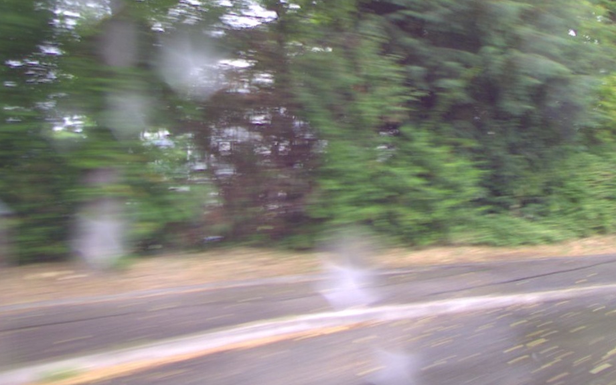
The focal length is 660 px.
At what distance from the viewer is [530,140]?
38.2 ft

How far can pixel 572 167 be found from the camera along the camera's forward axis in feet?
39.8

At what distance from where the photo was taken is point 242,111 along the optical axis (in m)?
9.48

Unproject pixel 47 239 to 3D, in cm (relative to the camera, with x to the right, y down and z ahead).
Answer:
(-295, 51, 737)

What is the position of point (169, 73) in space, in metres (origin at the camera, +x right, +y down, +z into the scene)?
(-2.07, -1.70, 9.75)

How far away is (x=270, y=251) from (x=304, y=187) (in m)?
1.06

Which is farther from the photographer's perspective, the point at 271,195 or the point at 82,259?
the point at 271,195

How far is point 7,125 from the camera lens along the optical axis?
20.5ft

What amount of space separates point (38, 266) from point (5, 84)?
1907 millimetres

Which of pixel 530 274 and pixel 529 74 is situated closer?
pixel 530 274

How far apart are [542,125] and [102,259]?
8.24 metres

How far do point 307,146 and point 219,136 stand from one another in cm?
131

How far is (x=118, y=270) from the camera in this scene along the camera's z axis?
680cm

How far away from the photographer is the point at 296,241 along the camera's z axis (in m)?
9.26

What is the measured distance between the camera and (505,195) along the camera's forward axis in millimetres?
11337

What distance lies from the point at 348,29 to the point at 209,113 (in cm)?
272

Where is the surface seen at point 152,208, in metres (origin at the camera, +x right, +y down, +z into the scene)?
(-1.91, 0.19, 8.02)

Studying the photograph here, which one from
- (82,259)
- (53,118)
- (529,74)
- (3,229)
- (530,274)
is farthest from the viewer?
(529,74)

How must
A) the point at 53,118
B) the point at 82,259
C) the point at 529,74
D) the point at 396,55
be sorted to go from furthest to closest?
the point at 396,55
the point at 529,74
the point at 53,118
the point at 82,259

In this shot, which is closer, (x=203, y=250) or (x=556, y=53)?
(x=203, y=250)

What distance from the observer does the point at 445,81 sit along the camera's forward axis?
31.4 feet

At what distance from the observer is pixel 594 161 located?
1244 centimetres

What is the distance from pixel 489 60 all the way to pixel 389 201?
2.44 meters
